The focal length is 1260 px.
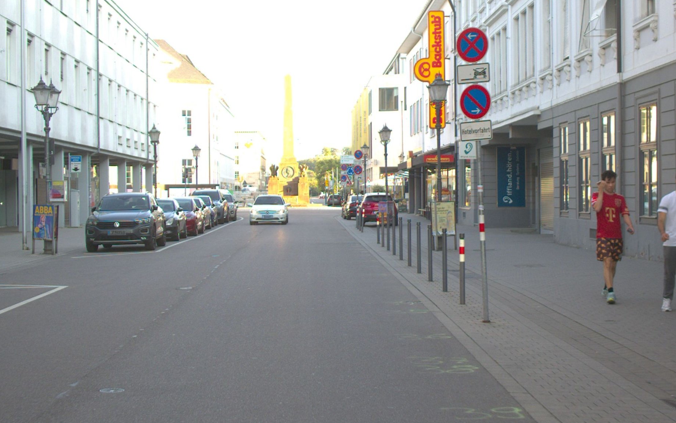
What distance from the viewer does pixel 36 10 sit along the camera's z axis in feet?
152

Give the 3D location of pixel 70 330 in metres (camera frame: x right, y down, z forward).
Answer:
(-2.98, 1.32, 14.12)

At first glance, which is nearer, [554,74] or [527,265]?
[527,265]

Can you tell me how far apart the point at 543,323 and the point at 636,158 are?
13343mm

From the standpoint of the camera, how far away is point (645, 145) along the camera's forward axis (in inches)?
1055

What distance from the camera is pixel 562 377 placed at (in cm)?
1080

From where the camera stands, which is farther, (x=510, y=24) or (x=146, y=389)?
(x=510, y=24)

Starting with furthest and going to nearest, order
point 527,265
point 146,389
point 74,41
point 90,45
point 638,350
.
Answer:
point 90,45, point 74,41, point 527,265, point 638,350, point 146,389

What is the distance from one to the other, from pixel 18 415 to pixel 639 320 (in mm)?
8622

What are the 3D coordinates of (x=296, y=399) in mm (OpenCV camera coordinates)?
(-313, 1398, 9471)

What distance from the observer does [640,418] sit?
8.87 m

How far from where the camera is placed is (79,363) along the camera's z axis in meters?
11.3

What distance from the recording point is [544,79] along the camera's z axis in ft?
126

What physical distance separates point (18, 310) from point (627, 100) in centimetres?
1614

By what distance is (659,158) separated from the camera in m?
25.8

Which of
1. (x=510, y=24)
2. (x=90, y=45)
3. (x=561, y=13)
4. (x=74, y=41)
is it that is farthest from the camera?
(x=90, y=45)

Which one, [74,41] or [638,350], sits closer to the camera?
[638,350]

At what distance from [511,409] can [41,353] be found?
5116 mm

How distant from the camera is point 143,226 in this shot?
109ft

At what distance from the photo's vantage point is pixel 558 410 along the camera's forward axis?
30.0 ft

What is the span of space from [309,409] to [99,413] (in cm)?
149

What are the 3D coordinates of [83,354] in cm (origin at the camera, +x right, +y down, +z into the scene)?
(-243, 135, 1205)

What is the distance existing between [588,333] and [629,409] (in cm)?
492
